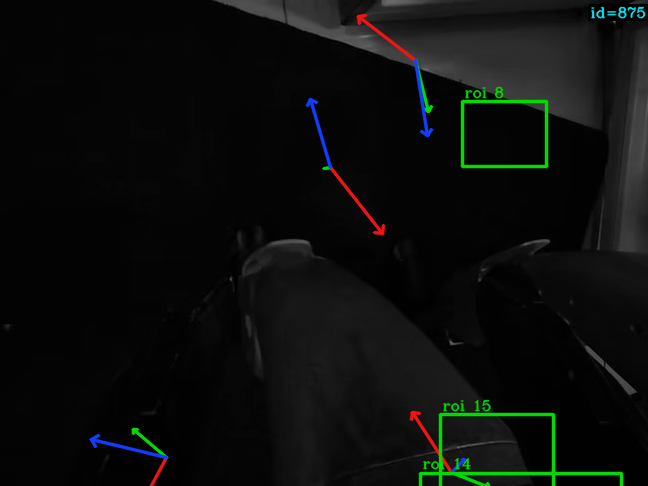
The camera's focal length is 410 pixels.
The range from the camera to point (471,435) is 3.7 inches.
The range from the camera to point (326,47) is 22.8 inches.
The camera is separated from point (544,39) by 29.8 inches.
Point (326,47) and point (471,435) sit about 23.1 inches from each other.
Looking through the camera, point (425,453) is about 3.5 inches away.
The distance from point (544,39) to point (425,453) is 34.8 inches.
